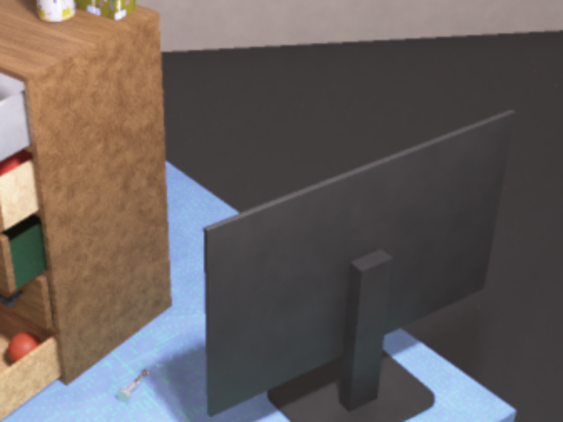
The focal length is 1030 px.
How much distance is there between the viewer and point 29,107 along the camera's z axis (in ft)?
4.368

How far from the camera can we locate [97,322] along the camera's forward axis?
5.323 feet

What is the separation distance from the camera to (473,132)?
1472 millimetres

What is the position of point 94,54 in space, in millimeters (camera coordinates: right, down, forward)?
(-257, -216, 1394)

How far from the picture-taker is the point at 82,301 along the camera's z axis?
1569 millimetres

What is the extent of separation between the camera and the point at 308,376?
1642 millimetres

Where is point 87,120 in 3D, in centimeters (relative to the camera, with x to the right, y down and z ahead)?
(-27.3, -12.8, 143.1)

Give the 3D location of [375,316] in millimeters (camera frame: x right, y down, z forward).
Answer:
(132, 151, 1498)

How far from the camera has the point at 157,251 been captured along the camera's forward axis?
1692mm

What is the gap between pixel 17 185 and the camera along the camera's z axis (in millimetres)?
1383

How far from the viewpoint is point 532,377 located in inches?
108.08

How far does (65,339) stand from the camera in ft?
5.145
